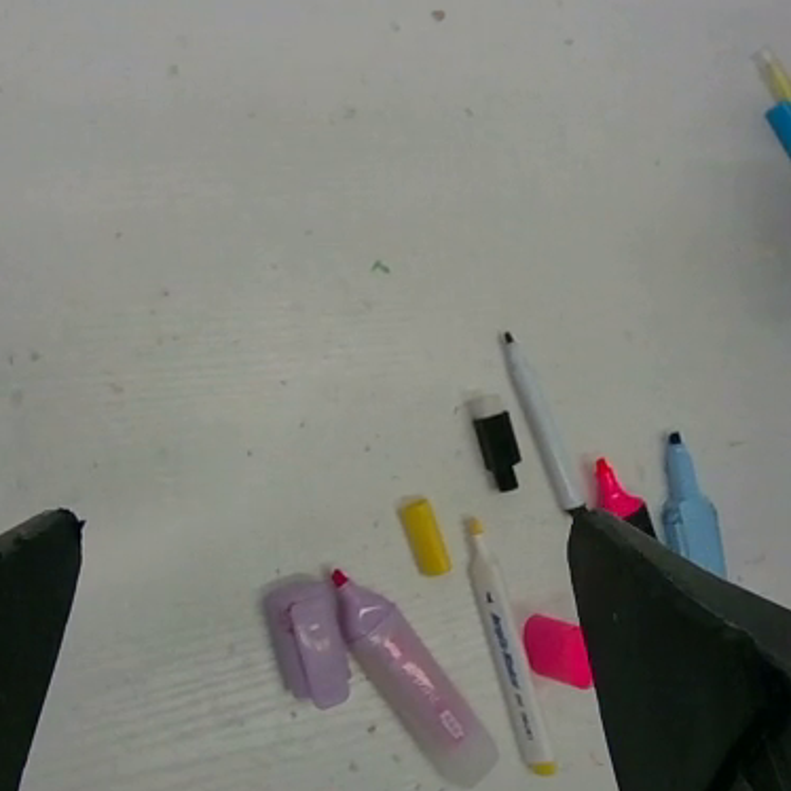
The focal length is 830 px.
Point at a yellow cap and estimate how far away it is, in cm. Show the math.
Pixel: (417, 512)
Edges: (410, 497), (438, 575)
Size in the image = √((438 - 410)² + (575 - 497)²) = 83 px
True size ≈ 3.4 cm
Distance = focal length · true size / size in the image = 830 · 3.4 / 83 = 34.0 cm
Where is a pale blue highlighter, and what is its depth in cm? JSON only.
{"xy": [690, 517], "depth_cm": 38.2}
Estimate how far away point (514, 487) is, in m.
0.353
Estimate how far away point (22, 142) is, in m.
0.302
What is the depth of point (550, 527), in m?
0.366
